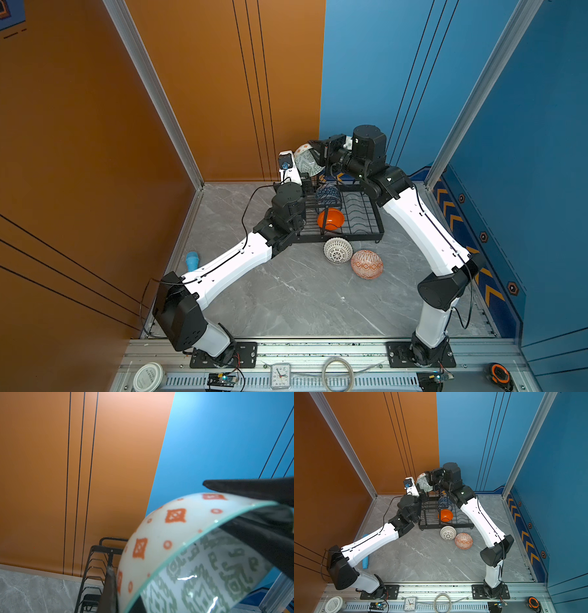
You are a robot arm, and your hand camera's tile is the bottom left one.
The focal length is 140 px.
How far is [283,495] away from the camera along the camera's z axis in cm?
6.8

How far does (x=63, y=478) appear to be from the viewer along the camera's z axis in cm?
41.5

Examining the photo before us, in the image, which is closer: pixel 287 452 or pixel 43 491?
pixel 43 491

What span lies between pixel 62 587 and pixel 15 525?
10.86 inches

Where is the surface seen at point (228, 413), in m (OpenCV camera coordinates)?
(0.219, -0.230, 0.432)

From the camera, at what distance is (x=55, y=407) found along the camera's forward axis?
346 millimetres

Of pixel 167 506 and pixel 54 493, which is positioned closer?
pixel 167 506

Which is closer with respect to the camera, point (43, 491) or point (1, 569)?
point (43, 491)

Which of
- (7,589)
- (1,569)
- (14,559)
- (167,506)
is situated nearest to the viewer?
(167,506)

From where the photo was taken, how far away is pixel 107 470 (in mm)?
429

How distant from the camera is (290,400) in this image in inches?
17.59

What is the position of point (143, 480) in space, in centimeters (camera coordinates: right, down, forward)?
(-1.5, -6.6, 46.0)

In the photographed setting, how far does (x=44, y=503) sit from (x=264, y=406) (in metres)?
0.703

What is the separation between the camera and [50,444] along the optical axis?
14.72 inches

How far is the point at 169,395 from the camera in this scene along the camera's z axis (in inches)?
15.35

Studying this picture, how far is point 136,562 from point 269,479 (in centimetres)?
6.9

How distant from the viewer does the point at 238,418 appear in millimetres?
441

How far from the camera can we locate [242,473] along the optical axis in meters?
0.502

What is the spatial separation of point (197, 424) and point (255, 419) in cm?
15.8

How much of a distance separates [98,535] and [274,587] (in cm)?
73.3

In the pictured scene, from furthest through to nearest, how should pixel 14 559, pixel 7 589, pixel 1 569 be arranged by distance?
pixel 14 559 → pixel 1 569 → pixel 7 589

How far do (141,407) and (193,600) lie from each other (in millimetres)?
414

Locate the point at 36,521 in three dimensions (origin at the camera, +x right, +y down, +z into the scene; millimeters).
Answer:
(-398, 65, 449)
